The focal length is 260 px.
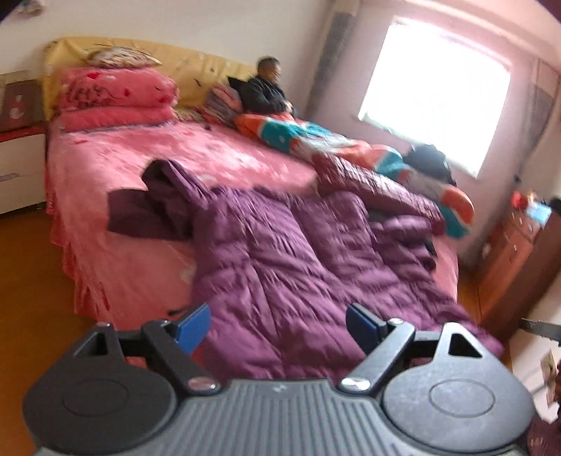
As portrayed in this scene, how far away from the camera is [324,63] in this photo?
2233mm

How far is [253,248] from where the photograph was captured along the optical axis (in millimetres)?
401

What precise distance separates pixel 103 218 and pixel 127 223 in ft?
0.361

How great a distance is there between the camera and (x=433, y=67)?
5.728 feet

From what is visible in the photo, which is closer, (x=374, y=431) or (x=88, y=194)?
(x=374, y=431)

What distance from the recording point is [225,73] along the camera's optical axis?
66.78 inches

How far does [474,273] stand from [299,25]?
2.877 m

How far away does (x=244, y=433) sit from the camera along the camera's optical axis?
0.043m

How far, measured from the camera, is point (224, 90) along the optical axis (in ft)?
5.272

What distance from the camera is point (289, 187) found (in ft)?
2.783

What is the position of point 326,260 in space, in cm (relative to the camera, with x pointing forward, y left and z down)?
(48.5, -8.7, 2.6)

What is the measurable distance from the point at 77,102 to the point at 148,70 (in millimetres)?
402

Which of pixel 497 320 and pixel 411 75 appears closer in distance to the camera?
pixel 497 320

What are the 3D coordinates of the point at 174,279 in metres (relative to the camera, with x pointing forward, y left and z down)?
(0.351, 0.151, 0.046)

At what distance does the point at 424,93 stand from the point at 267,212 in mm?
2411

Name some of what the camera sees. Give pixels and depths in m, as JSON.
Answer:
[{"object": "patterned duvet", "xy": [326, 144], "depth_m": 1.304}, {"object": "person", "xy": [267, 91], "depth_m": 1.587}, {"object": "pink-covered bed", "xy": [115, 164], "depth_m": 0.635}]

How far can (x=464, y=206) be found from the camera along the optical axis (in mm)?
926

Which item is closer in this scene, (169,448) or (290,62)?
(169,448)
